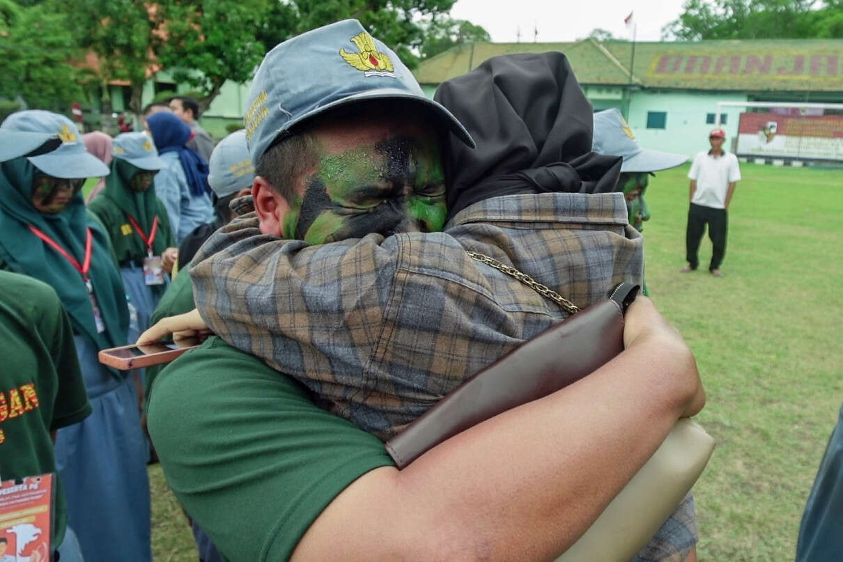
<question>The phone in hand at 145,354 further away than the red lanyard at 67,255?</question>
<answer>No</answer>
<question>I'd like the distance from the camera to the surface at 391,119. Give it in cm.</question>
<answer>~111.4cm</answer>
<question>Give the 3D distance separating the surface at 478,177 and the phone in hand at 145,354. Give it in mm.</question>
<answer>~488mm</answer>
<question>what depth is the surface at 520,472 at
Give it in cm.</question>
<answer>~96.4cm</answer>
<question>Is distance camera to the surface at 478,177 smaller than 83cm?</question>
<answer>No</answer>
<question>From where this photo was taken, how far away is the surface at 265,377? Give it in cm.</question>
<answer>~105.6cm</answer>
